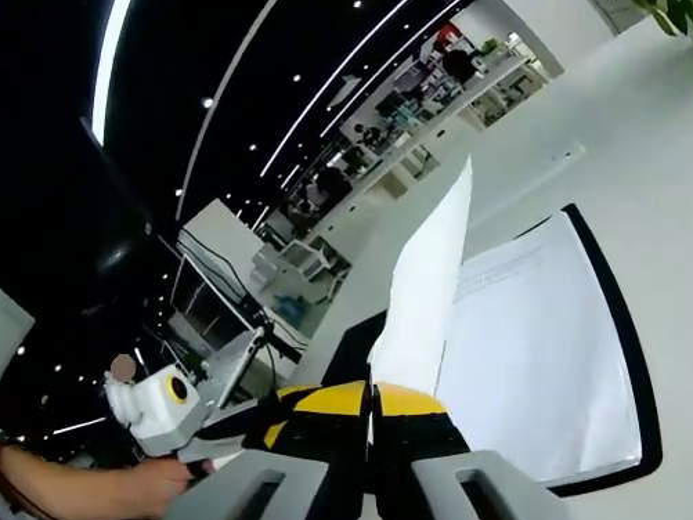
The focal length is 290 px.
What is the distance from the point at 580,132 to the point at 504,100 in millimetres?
4062

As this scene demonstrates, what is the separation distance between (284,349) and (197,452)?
637 millimetres

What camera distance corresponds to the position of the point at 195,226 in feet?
14.357

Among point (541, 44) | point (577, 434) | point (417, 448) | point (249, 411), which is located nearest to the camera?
point (417, 448)

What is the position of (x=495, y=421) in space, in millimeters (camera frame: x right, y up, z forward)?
(115, -127, 182)

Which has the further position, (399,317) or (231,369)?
(231,369)

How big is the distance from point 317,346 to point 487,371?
0.498m

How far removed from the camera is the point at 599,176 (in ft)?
0.858

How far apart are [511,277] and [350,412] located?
0.280m

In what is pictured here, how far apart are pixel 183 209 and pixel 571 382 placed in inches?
199.62

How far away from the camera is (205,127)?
2933 millimetres

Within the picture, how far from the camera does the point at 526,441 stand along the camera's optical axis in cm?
14.6

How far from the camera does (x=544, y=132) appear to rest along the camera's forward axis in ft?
1.582

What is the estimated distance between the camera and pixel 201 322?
0.747 m

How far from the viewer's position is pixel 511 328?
0.794 feet

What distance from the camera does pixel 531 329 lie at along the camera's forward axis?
0.219 metres

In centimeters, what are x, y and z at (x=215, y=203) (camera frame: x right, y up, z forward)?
(-236.2, 99.2, 480.0)

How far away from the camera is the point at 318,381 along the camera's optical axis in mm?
527

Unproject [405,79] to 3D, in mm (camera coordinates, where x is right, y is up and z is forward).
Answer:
(997, 3167, 4342)

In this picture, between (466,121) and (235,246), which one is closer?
(466,121)

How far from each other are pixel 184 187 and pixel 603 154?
4.387 meters

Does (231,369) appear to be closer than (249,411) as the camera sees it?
No

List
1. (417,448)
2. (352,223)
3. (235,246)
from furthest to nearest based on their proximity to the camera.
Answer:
1. (235,246)
2. (352,223)
3. (417,448)
